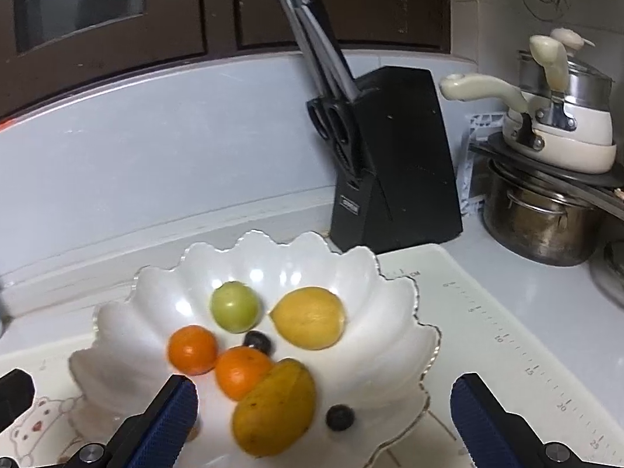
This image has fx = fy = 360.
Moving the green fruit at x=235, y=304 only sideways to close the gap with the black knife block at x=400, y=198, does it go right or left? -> Right
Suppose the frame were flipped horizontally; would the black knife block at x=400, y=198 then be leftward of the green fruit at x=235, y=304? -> Yes
